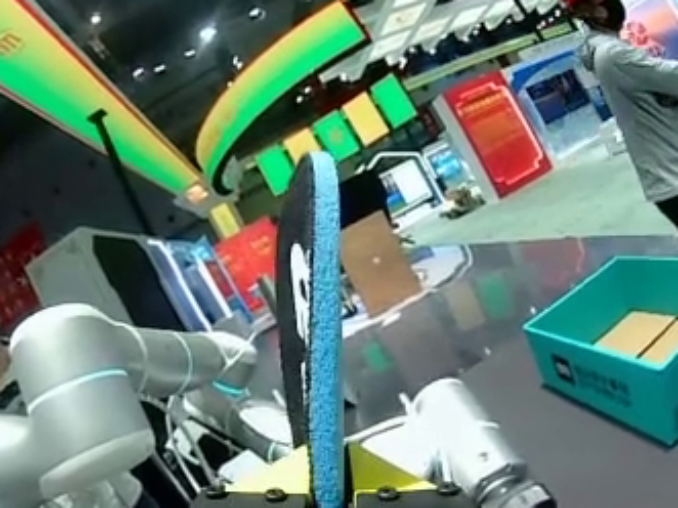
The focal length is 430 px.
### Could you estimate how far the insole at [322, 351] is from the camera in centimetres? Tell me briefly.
9 cm.

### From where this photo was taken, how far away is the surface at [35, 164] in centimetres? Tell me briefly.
About 613 cm from the camera.

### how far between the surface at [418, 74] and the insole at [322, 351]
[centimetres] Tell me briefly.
Straight line: 931 cm.

